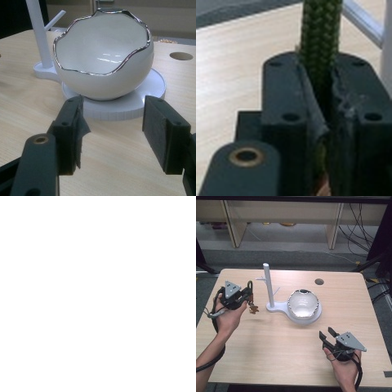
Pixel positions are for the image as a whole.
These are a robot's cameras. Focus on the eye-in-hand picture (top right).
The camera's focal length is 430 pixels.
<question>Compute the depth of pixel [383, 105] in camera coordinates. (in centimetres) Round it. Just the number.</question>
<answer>9</answer>
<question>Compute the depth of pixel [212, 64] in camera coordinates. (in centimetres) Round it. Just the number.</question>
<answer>40</answer>
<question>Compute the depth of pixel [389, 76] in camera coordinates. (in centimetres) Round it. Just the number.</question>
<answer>19</answer>
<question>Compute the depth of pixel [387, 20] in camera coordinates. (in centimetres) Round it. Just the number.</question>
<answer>17</answer>
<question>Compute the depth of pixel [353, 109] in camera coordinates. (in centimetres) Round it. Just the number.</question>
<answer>8</answer>
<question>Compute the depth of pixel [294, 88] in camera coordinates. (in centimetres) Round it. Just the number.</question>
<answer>9</answer>
